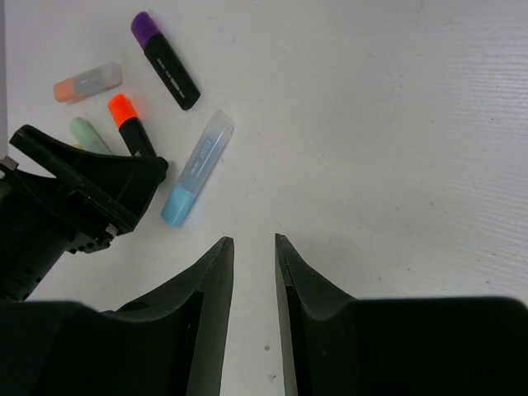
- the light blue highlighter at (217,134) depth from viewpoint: 28.1 cm
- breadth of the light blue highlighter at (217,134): 2.3 cm
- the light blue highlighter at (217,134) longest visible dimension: 11.8 cm
